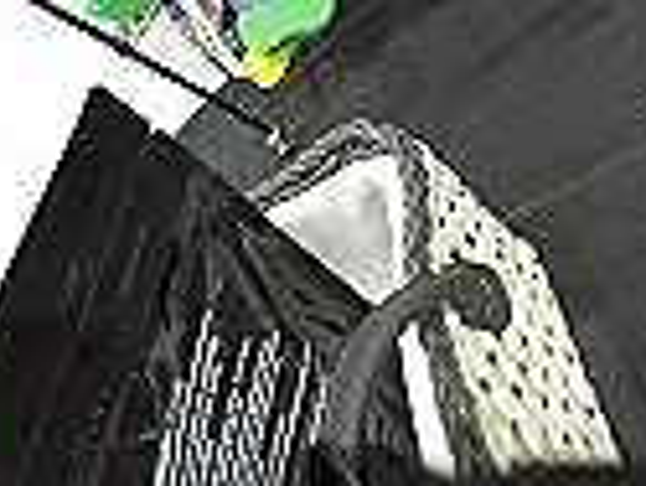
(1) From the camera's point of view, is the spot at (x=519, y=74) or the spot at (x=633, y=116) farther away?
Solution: spot at (x=519, y=74)
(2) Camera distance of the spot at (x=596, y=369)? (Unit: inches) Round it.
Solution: 28
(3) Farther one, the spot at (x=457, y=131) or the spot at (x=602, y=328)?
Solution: spot at (x=457, y=131)
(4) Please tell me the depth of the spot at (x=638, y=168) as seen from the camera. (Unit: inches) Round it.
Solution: 30
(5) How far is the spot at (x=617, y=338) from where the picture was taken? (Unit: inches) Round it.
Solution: 28
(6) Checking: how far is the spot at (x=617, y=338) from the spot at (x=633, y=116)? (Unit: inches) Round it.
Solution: 15
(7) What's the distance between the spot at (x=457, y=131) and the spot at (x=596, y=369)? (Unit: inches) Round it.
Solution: 22
